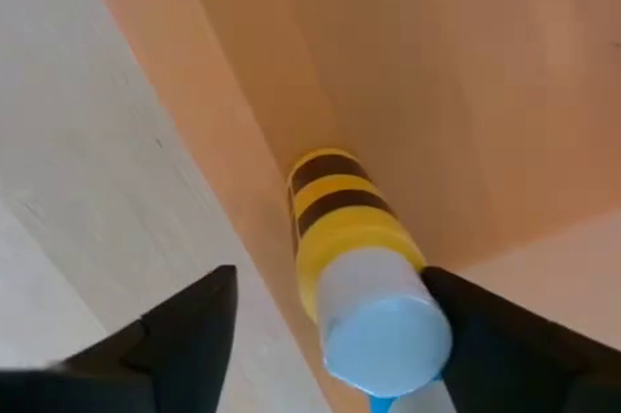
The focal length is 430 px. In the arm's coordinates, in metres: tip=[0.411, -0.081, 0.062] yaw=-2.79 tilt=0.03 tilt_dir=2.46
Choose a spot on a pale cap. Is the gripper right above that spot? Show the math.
Pale cap: pixel (354, 275)
Spot straight below the gripper: (334, 285)
Error right in the picture ≈ 0.002 m
Error up in the picture ≈ 0.012 m
Picture right, in the arm's axes = (cos(yaw), sin(yaw)) = (cos(-2.79), sin(-2.79)) = (-0.939, -0.344)
Picture up, in the arm's axes = (-sin(yaw), cos(yaw)) = (0.344, -0.939)
Move = error right × picture right + error up × picture up = 0.002 × (-0.939, -0.344) + 0.012 × (0.344, -0.939) = (0.002, -0.012) m
New position = tip + move = (0.411, -0.081) + (0.002, -0.012) = (0.413, -0.093) m
Distance to move = √(0.002² + (-0.012)²) = 0.012 m
Lined up (within 0.02 m)? 0.012 < 0.02, so yes
